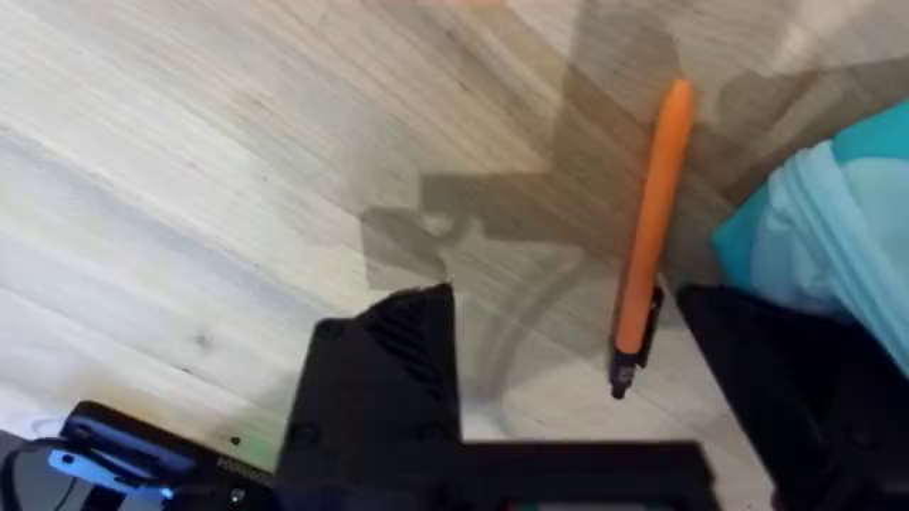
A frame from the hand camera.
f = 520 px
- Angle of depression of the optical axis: 53 deg
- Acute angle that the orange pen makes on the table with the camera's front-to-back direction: 9 deg
